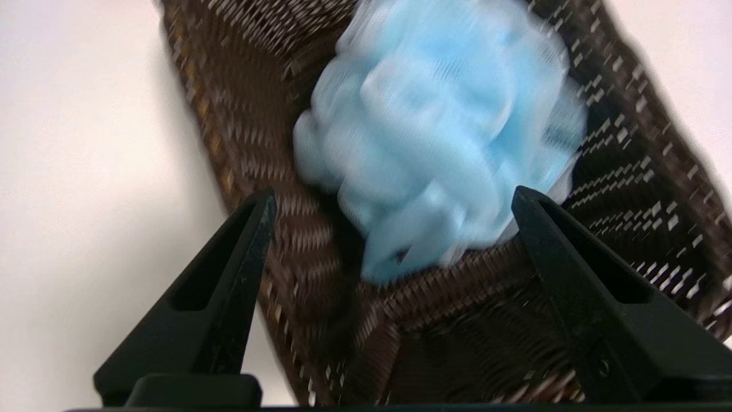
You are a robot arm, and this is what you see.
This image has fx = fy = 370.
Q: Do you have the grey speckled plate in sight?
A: no
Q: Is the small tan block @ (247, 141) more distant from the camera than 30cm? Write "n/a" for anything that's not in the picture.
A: n/a
